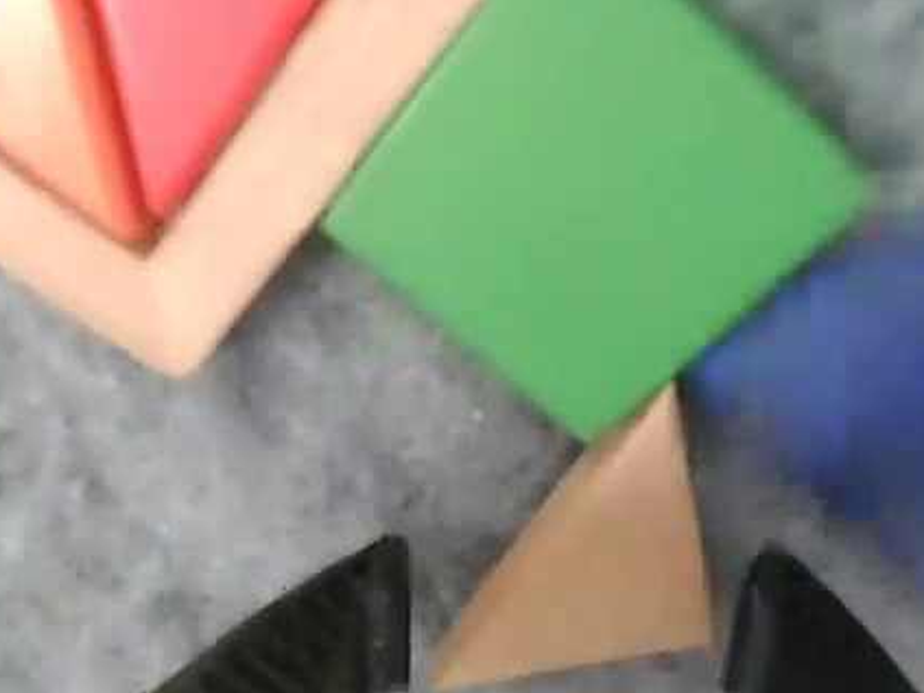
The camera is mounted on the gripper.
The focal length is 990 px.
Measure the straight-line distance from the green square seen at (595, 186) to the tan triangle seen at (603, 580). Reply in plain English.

Roughly 4.3 centimetres in a straight line.

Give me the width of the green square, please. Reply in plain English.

Approximately 3.6 centimetres.

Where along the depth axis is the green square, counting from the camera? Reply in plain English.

8.7 centimetres or so.

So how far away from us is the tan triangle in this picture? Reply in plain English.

10.6 centimetres.

